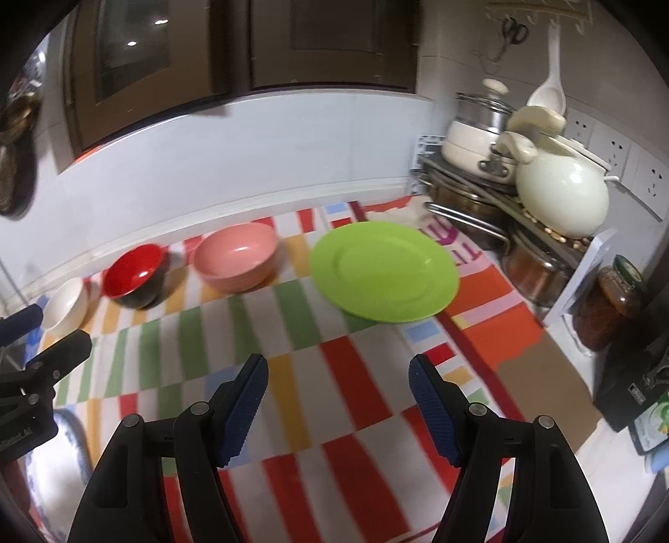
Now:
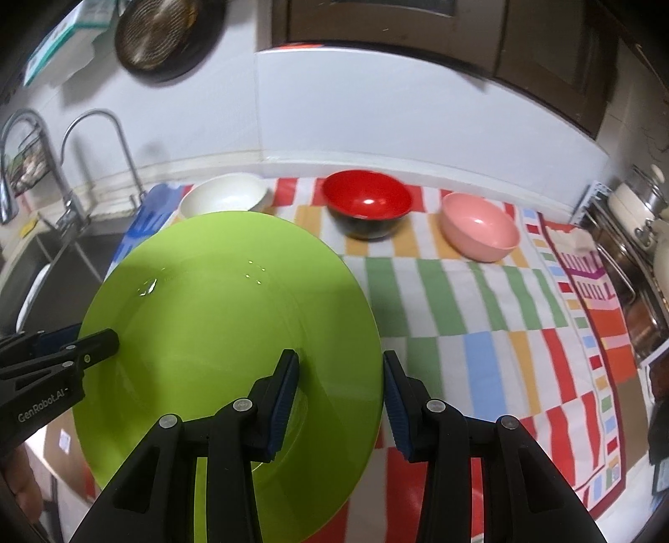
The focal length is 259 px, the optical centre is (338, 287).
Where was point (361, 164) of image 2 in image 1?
[152, 235]
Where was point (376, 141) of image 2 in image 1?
[156, 211]
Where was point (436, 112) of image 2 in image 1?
[190, 160]
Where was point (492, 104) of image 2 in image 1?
[240, 122]
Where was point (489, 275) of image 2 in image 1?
[250, 302]
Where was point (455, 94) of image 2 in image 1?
[200, 134]
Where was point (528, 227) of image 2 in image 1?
[334, 223]
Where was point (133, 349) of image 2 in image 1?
out of view
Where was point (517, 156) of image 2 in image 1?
[296, 156]
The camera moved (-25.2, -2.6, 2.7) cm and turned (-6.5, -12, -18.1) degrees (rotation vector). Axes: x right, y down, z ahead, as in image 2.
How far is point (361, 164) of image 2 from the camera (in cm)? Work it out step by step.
Match in image 1: (152, 235)
Lens distortion: too large to triangulate
Depth ≈ 40.6 cm
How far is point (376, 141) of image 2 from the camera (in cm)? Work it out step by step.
Match in image 1: (156, 211)
Lens distortion: too large to triangulate
Depth ≈ 38.1 cm
